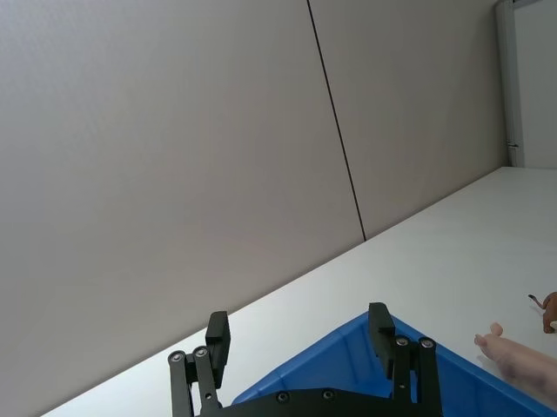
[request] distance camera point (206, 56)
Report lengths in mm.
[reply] The range from the camera to point (206, 56) is 473 mm.
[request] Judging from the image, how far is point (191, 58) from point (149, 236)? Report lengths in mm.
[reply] Point (191, 58) and point (149, 236) sit about 249 mm from each other.
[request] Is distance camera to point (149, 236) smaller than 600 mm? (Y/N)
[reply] Y
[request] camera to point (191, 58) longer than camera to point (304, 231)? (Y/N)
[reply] N
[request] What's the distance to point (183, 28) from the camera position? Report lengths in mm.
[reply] Relative to the camera, point (183, 28) sits at a depth of 454 mm.
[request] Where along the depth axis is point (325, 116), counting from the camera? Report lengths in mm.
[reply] Point (325, 116) sits 567 mm from the camera.
